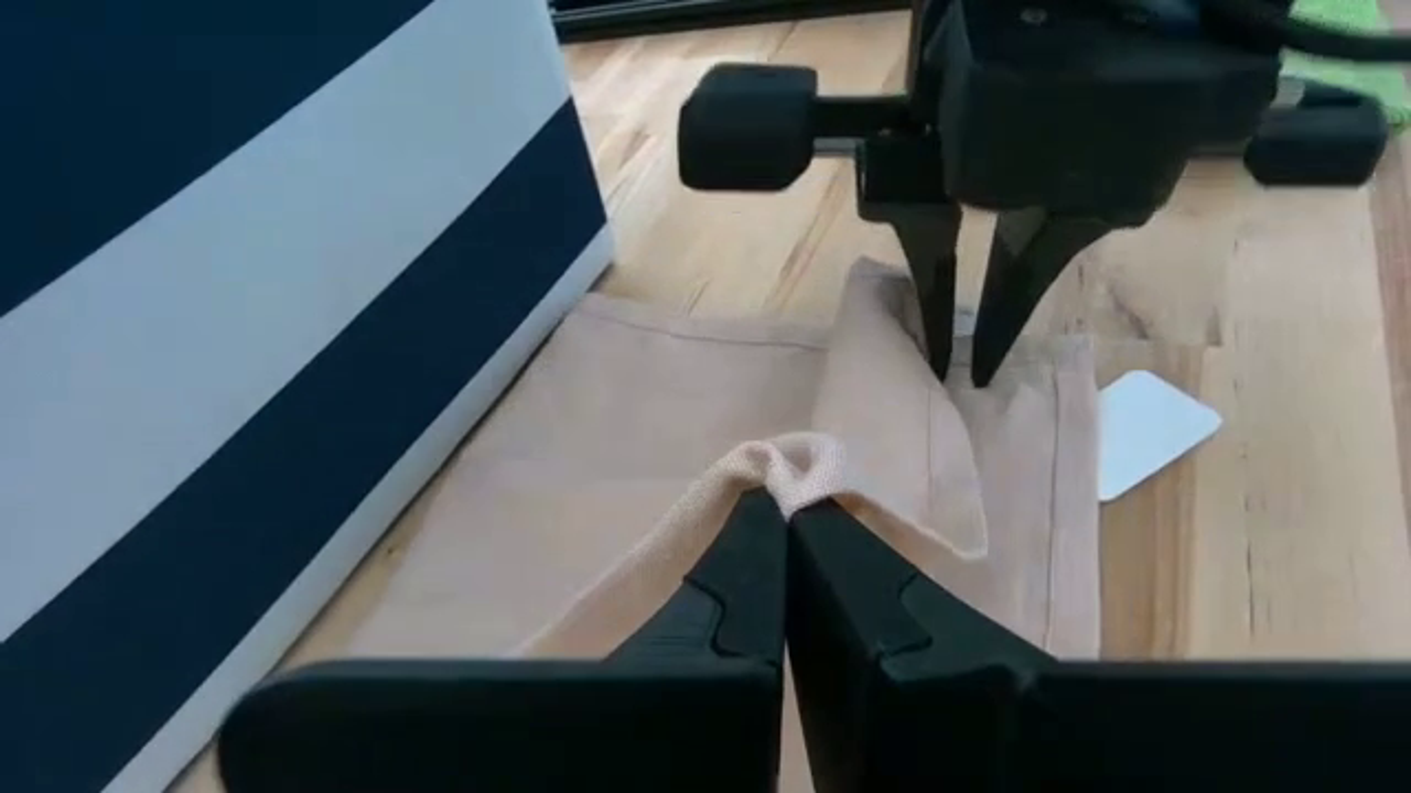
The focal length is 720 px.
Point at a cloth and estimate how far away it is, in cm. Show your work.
Pixel: (576, 516)
Edge pixels: (457, 459), (1094, 459)
Apparent size = 1094 − 457 = 637 px
Real size ≈ 25.0 cm
Depth = focal length × real size ÷ apparent size = 720 × 25.0 ÷ 637 = 28.3 cm
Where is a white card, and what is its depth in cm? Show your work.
Pixel: (1154, 421)
Edge pixels: (1110, 383), (1165, 466)
Apparent size = √((1165 − 1110)² + (466 − 383)²) = 100 px
Real size ≈ 3.5 cm
Depth = focal length × real size ÷ apparent size = 720 × 3.5 ÷ 100 = 25.2 cm
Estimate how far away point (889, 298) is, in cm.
26.4
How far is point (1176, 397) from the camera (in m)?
0.242
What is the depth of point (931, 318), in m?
0.241
